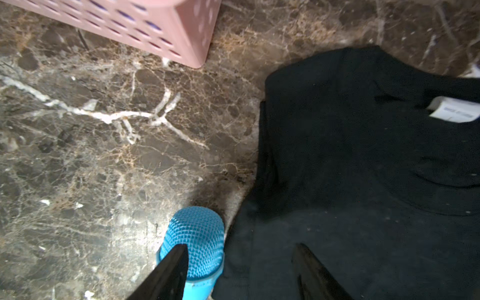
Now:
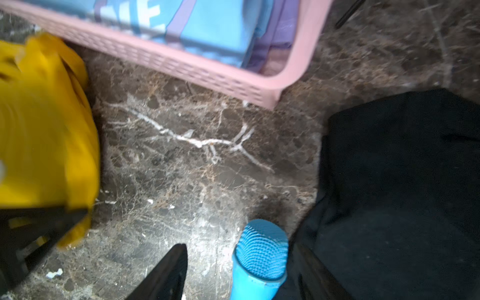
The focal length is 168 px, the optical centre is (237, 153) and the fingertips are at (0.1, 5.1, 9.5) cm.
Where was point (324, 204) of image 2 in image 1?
[262, 179]
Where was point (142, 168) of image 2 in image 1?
[24, 158]
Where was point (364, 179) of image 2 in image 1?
[303, 147]
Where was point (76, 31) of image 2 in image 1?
out of view
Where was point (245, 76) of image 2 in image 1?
out of view
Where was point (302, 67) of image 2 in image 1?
out of view
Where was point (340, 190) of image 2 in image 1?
[278, 161]
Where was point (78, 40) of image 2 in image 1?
out of view
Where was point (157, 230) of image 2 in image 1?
[62, 238]
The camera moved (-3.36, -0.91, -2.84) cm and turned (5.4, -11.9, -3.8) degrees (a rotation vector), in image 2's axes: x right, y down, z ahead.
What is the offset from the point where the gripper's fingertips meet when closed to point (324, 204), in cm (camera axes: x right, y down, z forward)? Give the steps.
In image 1: (262, 179)
Lens distortion: small
Corrected for the turn = (262, 179) rotated by (-5.4, 11.9, 3.8) degrees = (298, 200)
Shift in x = 298 − 324 = -26 px
Pixels from centre = 298 − 237 = 61 px
Depth = (focal length × move right − pixels from centre × move ahead) ÷ shift = (168 × (-3.36) − 61 × (-2.84)) ÷ (-26) = (-564.48 − (-173.24)) ÷ (-26) = -391.24 ÷ (-26) = 15.0 cm
Right of the camera ≈ 7.7 cm
Down from the camera ≈ 4.2 cm
Offset = (right, down, depth) − fingertips = (7.7, 4.2, 15.0) − (0.1, 5.1, 9.5) = (7.6, -0.9, 5.5) cm
If I closed now, would that point be between the fingertips? no
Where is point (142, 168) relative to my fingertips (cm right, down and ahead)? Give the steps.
In image 1: (24, 158)
Lens distortion: small
Corrected for the turn = (24, 158) rotated by (-5.4, 11.9, 3.8) degrees = (96, 161)
Shift in x = 96 − 142 = -46 px
Pixels from centre = 96 − 237 = -141 px
Depth = (focal length × move right − pixels from centre × move ahead) ÷ shift = (168 × (-3.36) − (-141) × (-2.84)) ÷ (-46) = (-564.48 − 400.44) ÷ (-46) = -964.92 ÷ (-46) = 21.0 cm
Right of the camera ≈ -11.9 cm
Down from the camera ≈ 1.7 cm
Offset = (right, down, depth) − fingertips = (-11.9, 1.7, 21.0) − (0.1, 5.1, 9.5) = (-12.0, -3.4, 11.5) cm
If I closed now, would that point be between the fingertips? no
